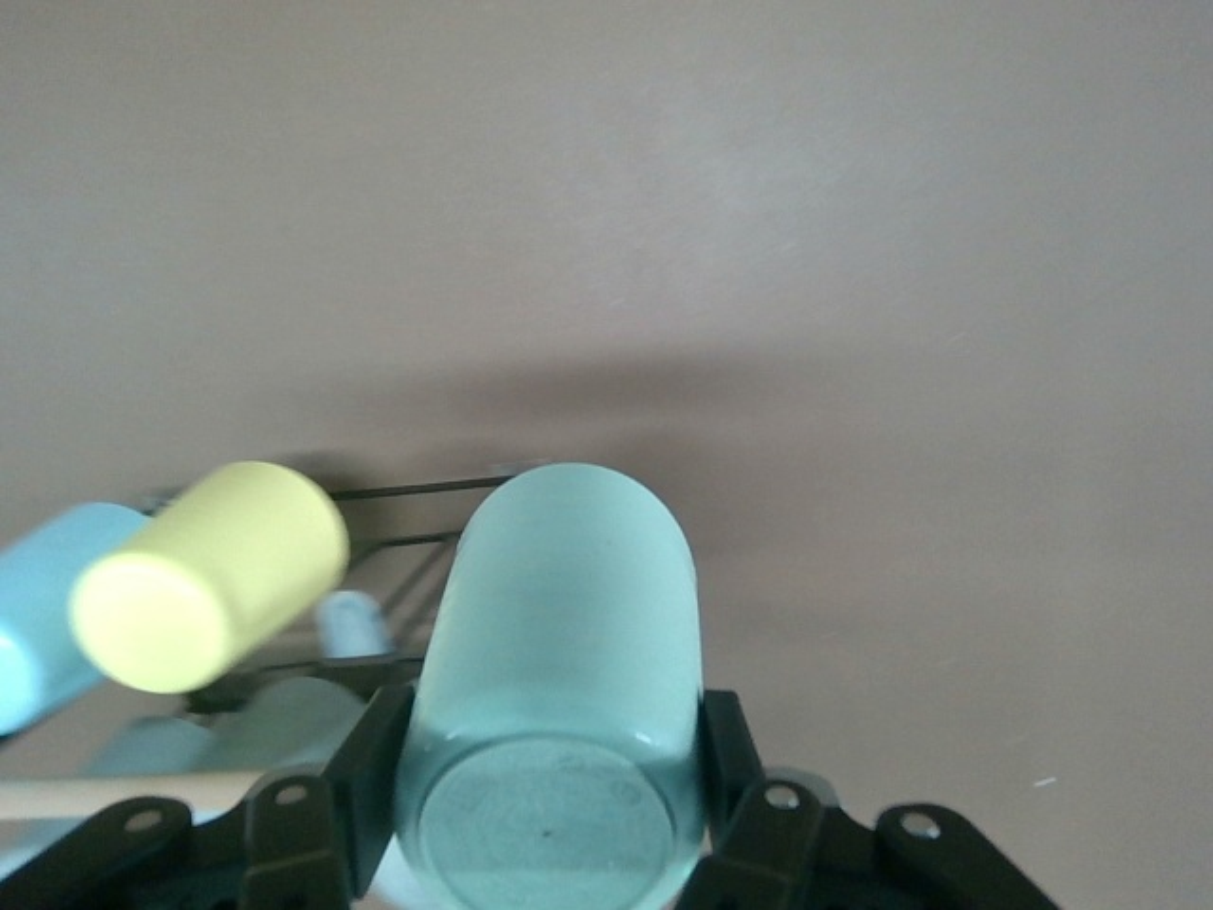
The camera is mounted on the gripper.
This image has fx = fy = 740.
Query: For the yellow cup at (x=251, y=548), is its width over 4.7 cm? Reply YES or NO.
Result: YES.
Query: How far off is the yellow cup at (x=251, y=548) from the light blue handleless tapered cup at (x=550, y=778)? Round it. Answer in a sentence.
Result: The Euclidean distance from the light blue handleless tapered cup at (x=550, y=778) to the yellow cup at (x=251, y=548) measures 21 cm.
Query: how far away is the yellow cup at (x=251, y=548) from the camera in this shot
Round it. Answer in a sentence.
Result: As far as I can tell, the yellow cup at (x=251, y=548) is 28 cm from the camera.
